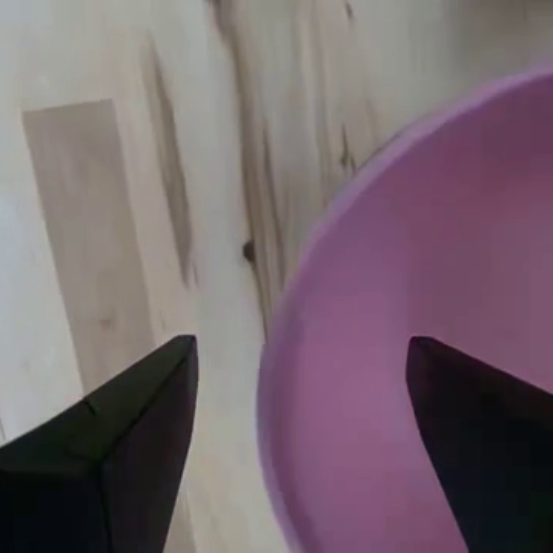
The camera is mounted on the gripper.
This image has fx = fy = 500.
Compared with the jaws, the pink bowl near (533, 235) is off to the right.
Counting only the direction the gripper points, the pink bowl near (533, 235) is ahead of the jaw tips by 3.1 in.
